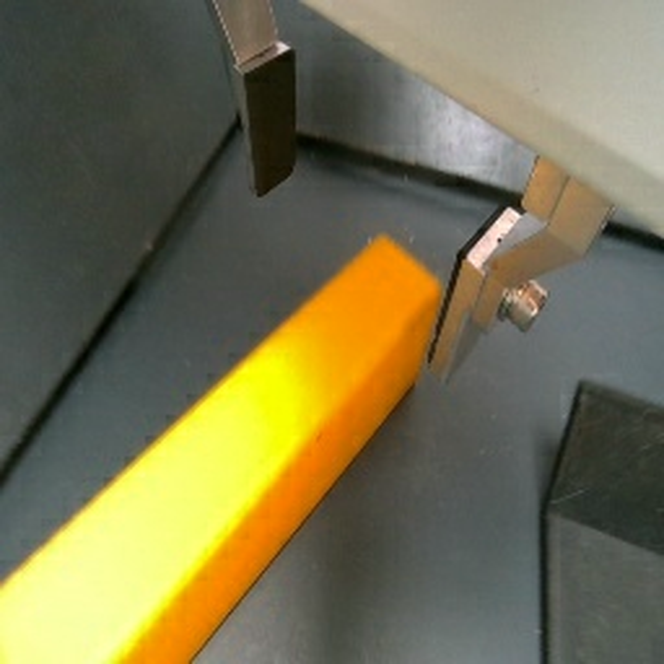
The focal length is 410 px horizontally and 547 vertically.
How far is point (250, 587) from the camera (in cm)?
14.5
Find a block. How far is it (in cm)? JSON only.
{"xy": [154, 566], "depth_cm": 10.4}
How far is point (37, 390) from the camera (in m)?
0.17
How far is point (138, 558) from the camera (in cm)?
10.4
